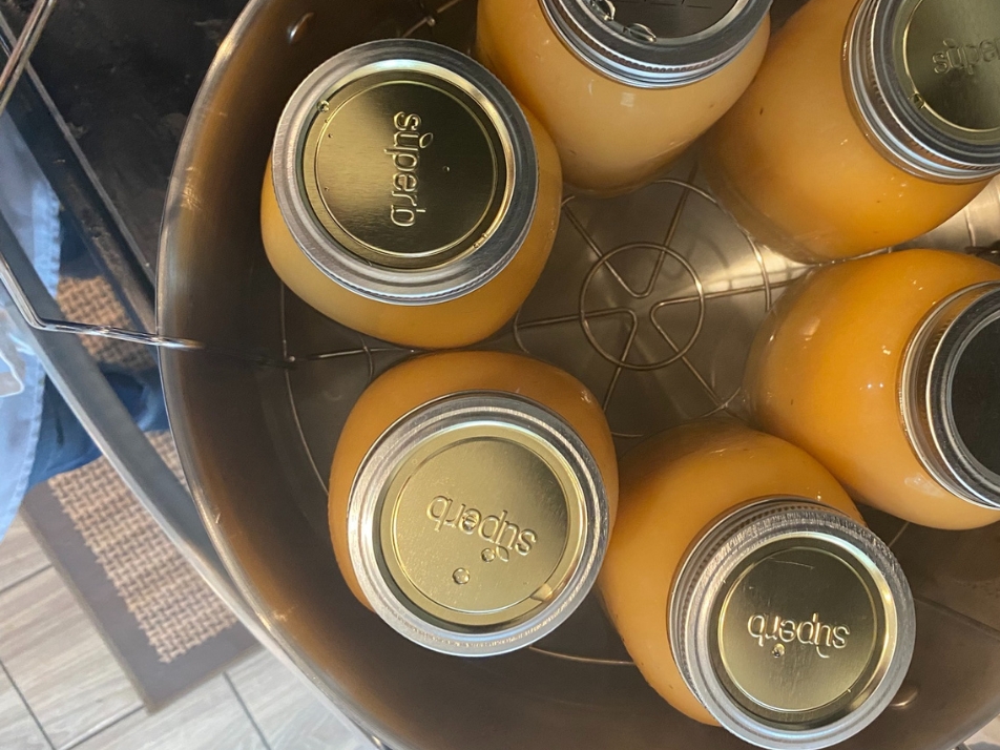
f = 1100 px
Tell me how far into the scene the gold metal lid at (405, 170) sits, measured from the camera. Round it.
32 centimeters.
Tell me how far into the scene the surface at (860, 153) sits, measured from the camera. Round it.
36 centimeters.
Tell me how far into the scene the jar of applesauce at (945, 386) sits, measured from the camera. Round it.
33 centimeters.
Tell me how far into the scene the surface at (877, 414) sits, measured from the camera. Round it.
36 centimeters.
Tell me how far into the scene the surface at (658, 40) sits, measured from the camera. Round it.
31 centimeters.
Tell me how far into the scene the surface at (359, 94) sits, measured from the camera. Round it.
32 centimeters.
